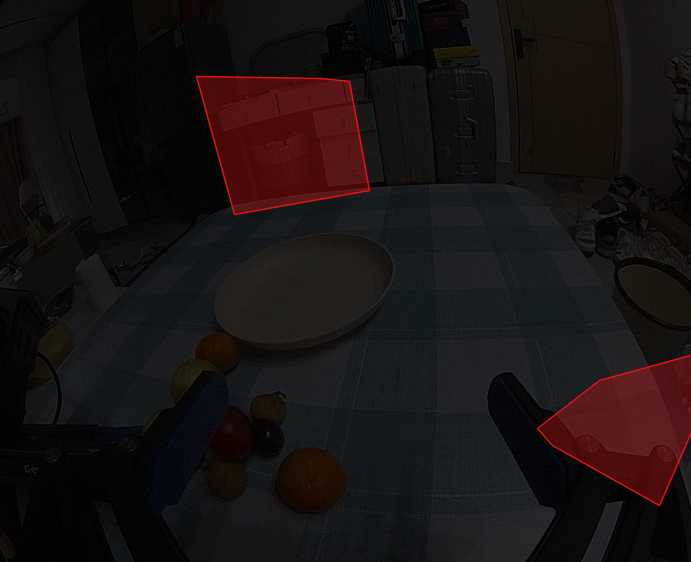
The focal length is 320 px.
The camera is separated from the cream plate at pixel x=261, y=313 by 35 centimetres.
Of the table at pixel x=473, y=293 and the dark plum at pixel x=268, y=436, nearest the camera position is the dark plum.
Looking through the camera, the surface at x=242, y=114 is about 210 centimetres away.
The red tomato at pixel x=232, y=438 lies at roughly 18 centimetres from the camera.
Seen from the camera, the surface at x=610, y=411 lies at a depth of 18 centimetres.
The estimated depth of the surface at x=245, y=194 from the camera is 261 centimetres.
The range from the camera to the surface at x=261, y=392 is 26 centimetres.
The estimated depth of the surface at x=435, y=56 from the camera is 164 centimetres.
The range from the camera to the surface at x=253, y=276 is 40 centimetres.
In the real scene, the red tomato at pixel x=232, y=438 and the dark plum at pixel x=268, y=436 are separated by 3 centimetres, point to point.
